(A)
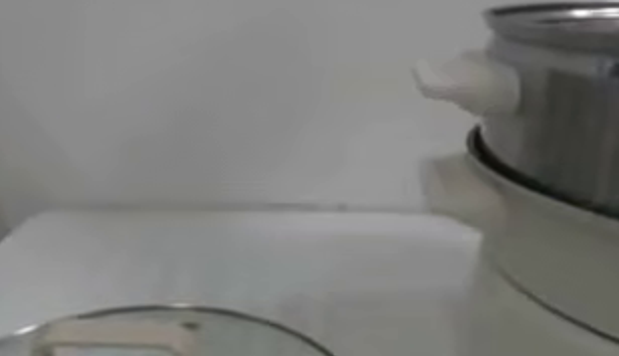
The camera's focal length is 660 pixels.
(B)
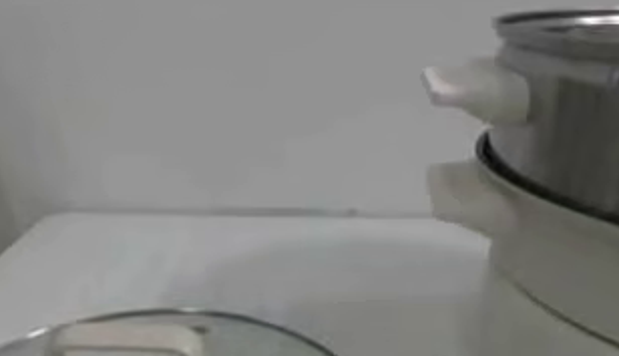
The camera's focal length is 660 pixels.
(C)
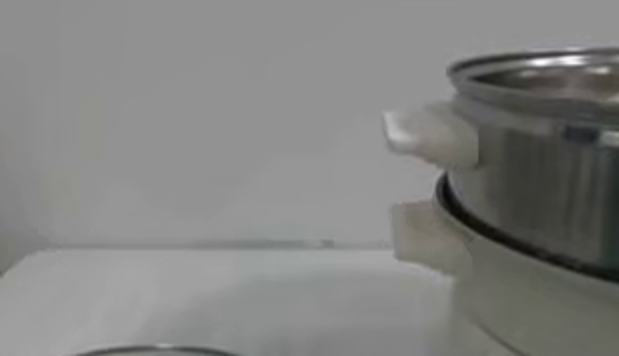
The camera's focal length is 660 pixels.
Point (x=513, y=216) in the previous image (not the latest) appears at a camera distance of 0.334 m.
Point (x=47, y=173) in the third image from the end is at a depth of 0.700 m.
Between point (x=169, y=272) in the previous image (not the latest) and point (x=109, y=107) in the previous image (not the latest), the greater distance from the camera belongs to point (x=109, y=107) in the previous image (not the latest).
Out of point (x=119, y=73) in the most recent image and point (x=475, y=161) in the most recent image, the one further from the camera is point (x=119, y=73) in the most recent image.
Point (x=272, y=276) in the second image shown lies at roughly 0.560 m from the camera.
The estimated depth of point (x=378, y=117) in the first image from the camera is 0.674 m.
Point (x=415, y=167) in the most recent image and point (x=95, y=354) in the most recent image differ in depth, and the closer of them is point (x=95, y=354) in the most recent image.
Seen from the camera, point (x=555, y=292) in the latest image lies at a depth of 0.301 m.
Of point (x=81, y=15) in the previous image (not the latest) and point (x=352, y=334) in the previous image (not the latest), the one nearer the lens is point (x=352, y=334) in the previous image (not the latest).
